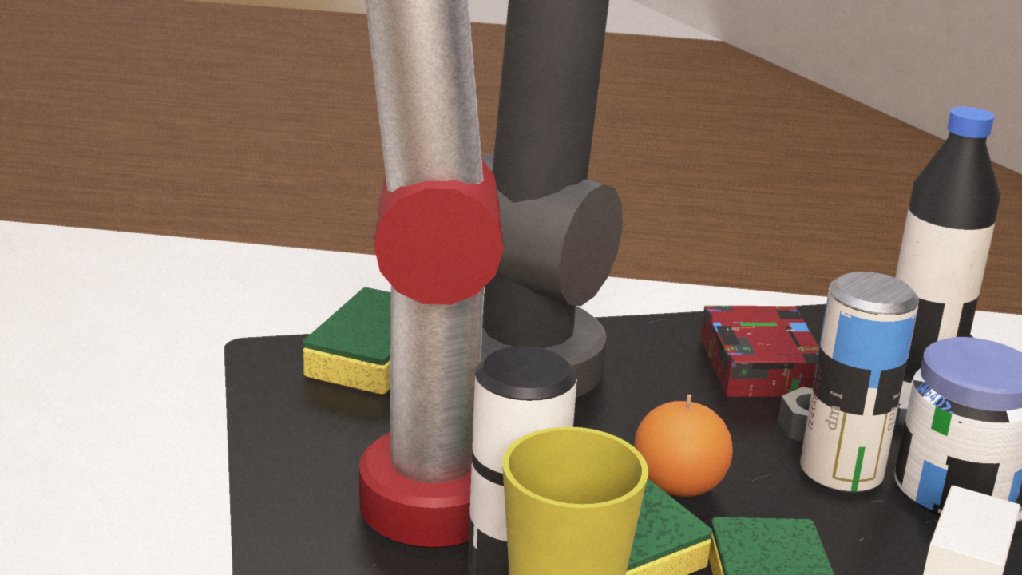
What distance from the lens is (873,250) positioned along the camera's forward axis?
341.1 cm

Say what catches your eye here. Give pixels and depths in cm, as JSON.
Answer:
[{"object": "jar", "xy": [963, 423], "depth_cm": 77.3}, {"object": "bottle", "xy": [950, 231], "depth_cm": 93.6}]

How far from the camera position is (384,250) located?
2.224 feet

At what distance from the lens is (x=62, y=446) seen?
835mm

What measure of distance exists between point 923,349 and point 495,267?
435mm

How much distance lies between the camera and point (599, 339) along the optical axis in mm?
925

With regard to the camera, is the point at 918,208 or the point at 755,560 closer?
the point at 755,560

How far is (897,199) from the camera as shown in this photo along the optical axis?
3.757 meters

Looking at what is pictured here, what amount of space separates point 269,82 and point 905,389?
3822 millimetres

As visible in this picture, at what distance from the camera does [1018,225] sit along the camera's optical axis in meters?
3.615

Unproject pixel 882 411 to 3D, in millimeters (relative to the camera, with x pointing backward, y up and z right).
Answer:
(-798, -76, 227)

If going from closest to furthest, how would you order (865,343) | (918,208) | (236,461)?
(865,343)
(236,461)
(918,208)

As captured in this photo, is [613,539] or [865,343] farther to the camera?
[865,343]

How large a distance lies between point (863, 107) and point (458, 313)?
4092mm

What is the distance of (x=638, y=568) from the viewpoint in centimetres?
71.7

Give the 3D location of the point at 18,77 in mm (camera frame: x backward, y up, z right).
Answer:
(-4418, 708, -1663)

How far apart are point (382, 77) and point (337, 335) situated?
0.304 m

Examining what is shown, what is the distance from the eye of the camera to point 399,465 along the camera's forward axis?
76.0cm
